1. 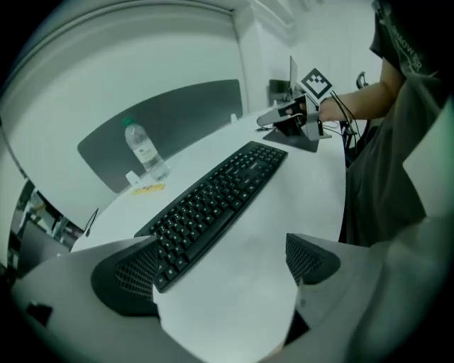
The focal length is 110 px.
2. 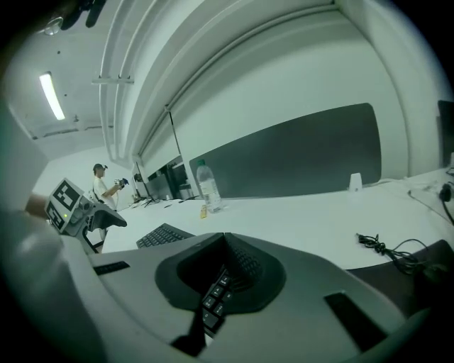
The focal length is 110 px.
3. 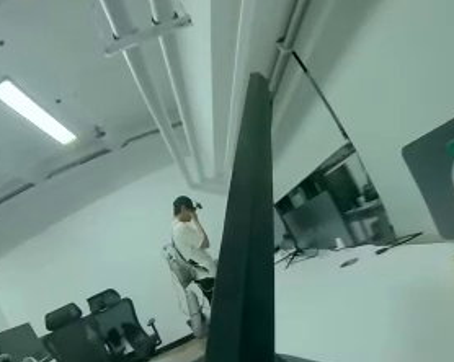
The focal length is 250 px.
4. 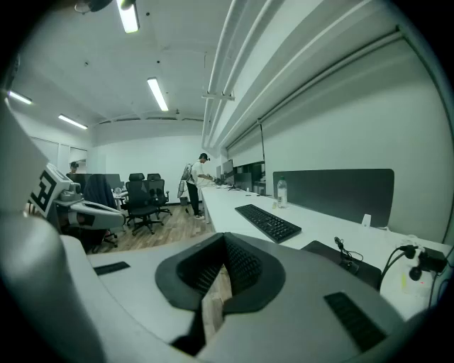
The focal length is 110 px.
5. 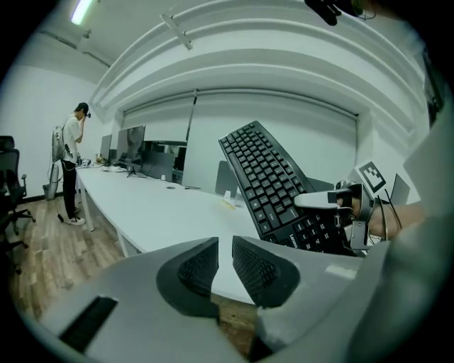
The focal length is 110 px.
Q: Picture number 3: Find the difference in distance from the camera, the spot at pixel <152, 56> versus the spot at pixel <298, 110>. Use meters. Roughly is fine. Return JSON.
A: {"answer_m": 1.24}
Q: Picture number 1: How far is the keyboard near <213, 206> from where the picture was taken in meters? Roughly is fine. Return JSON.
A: {"answer_m": 0.20}
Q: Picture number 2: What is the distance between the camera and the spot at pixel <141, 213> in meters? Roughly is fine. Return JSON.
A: {"answer_m": 0.78}
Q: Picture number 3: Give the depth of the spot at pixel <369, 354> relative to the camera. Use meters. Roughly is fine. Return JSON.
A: {"answer_m": 0.26}
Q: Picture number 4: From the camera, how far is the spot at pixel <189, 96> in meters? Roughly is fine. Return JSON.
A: {"answer_m": 2.82}
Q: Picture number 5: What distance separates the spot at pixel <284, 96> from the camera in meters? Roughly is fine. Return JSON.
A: {"answer_m": 0.79}
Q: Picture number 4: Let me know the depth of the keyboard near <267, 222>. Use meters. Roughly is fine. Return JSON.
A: {"answer_m": 0.48}
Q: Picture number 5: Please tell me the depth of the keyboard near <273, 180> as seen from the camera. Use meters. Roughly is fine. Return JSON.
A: {"answer_m": 0.21}
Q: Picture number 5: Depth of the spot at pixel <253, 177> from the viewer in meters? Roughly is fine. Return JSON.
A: {"answer_m": 0.24}
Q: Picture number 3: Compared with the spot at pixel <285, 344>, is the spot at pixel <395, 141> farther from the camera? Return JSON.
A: {"answer": true}
